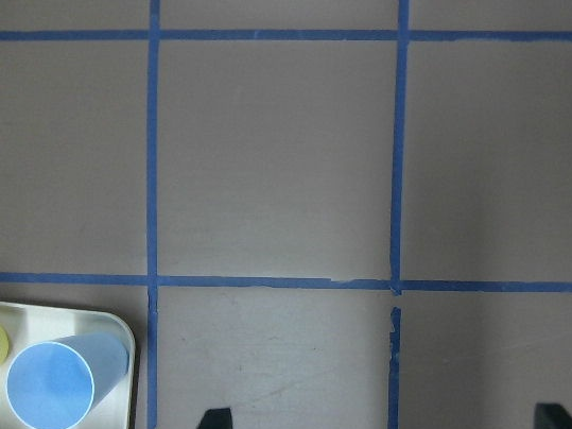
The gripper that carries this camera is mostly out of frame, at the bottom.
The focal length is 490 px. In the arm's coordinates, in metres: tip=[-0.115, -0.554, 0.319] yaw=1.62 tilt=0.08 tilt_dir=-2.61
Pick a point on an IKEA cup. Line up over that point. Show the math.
IKEA cup: pixel (59, 378)
Spot straight below the gripper: (368, 287)
Offset right in the image ≈ -0.289 m
Offset up in the image ≈ -0.079 m
Image right, in the arm's axes = (cos(yaw), sin(yaw)) = (cos(1.62), sin(1.62)) = (-0.049, 0.999)
Image up, in the arm's axes = (-sin(yaw), cos(yaw)) = (-0.999, -0.049)
Move = offset right × image right + offset up × image up = -0.289 × (-0.049, 0.999) + (-0.079) × (-0.999, -0.049) = (0.093, -0.285) m
Target = tip + move = (-0.115, -0.554) + (0.093, -0.285) = (-0.022, -0.839) m
Distance to move = √(0.093² + (-0.285)²) = 0.300 m
Lined up to begin with (within 0.02 m)? 0.300 ≥ 0.02, so no
